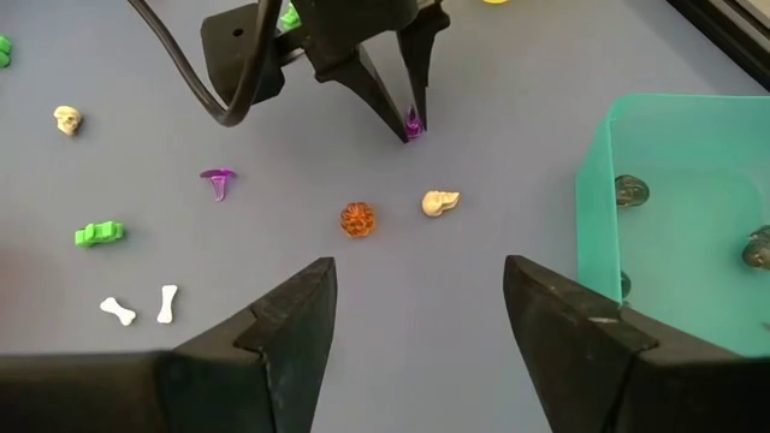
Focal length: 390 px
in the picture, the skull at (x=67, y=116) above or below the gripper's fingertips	above
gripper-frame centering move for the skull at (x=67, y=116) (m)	left 0.26, up 0.02
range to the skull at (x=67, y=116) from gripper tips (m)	0.34
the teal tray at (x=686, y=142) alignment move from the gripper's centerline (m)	right 0.17, up 0.01
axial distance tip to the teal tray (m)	0.14
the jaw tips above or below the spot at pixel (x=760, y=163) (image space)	below
